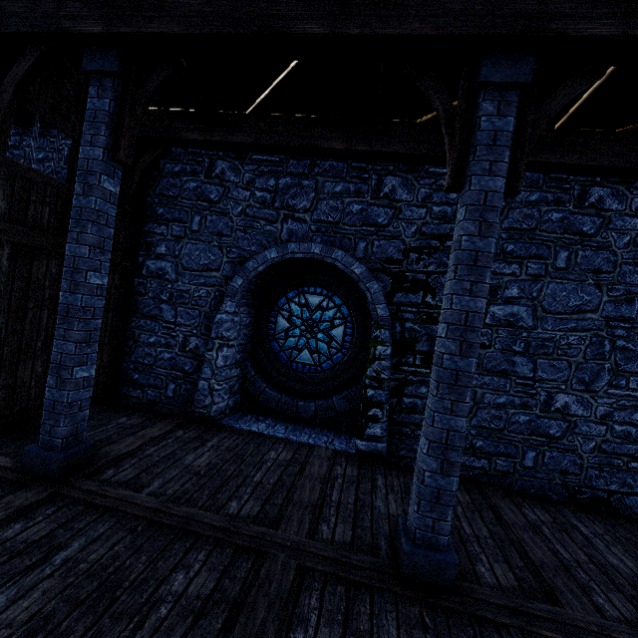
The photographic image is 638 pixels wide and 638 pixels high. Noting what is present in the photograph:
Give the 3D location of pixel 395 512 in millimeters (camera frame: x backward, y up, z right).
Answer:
(-4430, -2692, 1059)

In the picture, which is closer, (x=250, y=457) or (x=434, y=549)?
(x=434, y=549)

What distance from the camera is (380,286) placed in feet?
19.9

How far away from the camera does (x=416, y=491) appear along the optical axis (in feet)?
11.0

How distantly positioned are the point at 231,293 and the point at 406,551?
511cm

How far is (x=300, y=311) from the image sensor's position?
24.7ft

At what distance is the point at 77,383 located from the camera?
4.08 m

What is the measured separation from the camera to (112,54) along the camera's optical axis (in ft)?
12.7

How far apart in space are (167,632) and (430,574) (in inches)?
94.0

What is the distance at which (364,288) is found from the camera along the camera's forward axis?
606 centimetres

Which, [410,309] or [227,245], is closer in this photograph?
[410,309]

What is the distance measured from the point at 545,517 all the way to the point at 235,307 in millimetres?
6360

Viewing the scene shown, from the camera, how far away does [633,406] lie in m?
5.40

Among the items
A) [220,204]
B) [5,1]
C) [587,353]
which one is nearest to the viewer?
[5,1]

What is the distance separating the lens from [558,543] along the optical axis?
429cm

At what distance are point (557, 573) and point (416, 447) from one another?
2.54 metres

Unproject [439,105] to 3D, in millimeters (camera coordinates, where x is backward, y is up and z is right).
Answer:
(-3438, 2304, 1294)

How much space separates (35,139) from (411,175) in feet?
19.9

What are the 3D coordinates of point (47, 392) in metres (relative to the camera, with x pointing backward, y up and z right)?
(-4.04, -0.93, -3.44)

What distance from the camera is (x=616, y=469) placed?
214 inches

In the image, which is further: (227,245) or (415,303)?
(227,245)

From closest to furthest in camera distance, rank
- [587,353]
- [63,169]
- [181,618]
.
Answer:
[181,618], [587,353], [63,169]

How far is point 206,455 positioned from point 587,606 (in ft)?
16.6
